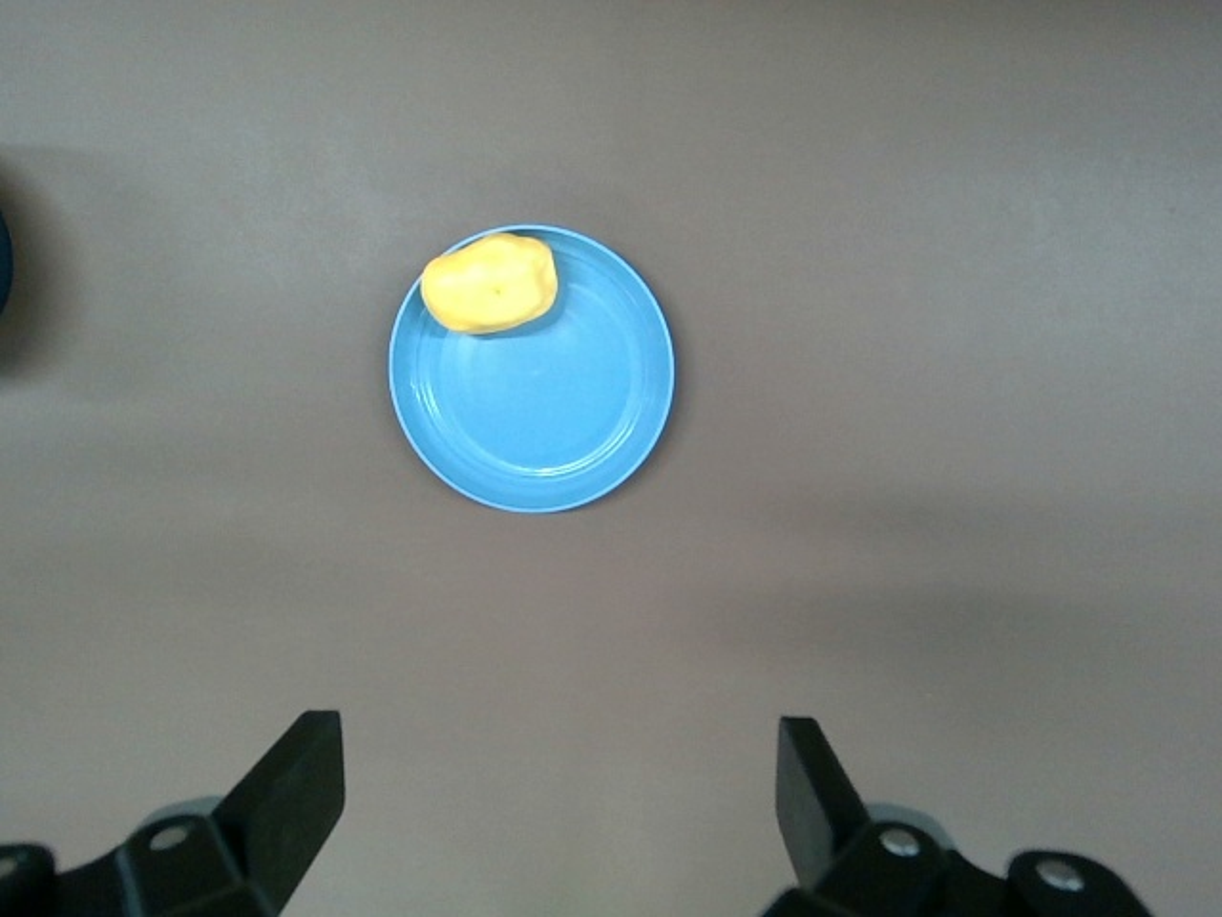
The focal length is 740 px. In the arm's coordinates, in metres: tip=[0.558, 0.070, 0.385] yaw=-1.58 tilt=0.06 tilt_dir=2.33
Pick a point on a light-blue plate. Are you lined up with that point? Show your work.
Light-blue plate: at (537, 415)
Going straight down, the gripper lands at: (618, 462)
Gap right in the picture ≈ -0.058 m
Gap up in the picture ≈ 0.032 m
Picture right, in the arm's axes = (cos(yaw), sin(yaw)) = (cos(-1.58), sin(-1.58)) = (-0.009, -1.000)
Picture up, in the arm's axes = (-sin(yaw), cos(yaw)) = (1.000, -0.009)
Move = gap right × picture right + gap up × picture up = -0.058 × (-0.009, -1.000) + 0.032 × (1.000, -0.009) = (0.033, 0.058) m
Target = tip + move = (0.558, 0.070) + (0.033, 0.058) = (0.591, 0.128) m
Distance to move = √(0.033² + 0.058²) = 0.067 m
Lined up (within 0.02 m)? 0.067 ≥ 0.02, so no
